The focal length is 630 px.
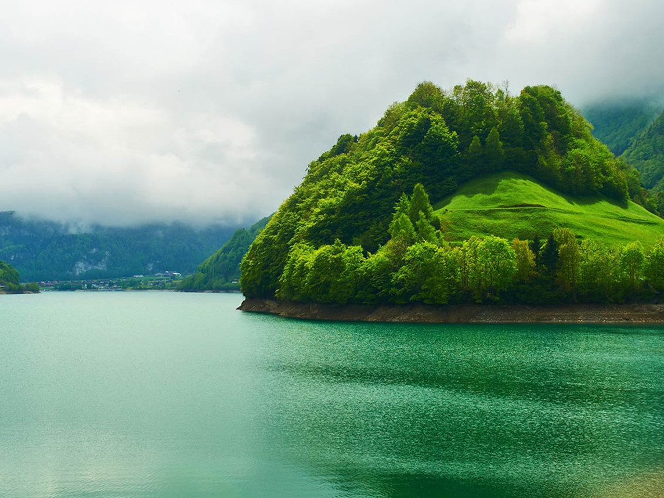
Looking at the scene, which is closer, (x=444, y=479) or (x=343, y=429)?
(x=444, y=479)

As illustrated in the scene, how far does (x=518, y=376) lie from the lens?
55.5m

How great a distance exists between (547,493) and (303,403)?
2103cm

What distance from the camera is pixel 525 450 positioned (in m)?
33.3

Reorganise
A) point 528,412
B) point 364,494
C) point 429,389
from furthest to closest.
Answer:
point 429,389
point 528,412
point 364,494

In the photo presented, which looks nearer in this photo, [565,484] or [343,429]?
[565,484]

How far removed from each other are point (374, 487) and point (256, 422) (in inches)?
522

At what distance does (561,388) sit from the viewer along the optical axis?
5049cm

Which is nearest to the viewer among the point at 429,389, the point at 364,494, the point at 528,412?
the point at 364,494

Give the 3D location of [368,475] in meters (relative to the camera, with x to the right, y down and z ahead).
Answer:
(1.58, 10.37, 28.98)

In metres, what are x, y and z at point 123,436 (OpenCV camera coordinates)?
(-12.15, 10.94, 35.38)

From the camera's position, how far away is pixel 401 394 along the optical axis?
156 feet

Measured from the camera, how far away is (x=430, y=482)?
2821 cm

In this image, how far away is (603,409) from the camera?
142ft

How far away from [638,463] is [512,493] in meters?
8.07

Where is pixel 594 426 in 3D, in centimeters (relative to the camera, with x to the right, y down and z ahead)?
(1515, 1045, 3854)

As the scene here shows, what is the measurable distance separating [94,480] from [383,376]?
3183cm

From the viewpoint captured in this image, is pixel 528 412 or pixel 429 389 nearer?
pixel 528 412

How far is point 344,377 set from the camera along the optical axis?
55.4 m

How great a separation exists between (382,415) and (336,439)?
6.40 m

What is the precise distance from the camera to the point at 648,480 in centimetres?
2846

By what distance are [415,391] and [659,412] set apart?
15.8 meters

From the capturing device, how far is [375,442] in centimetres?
3448
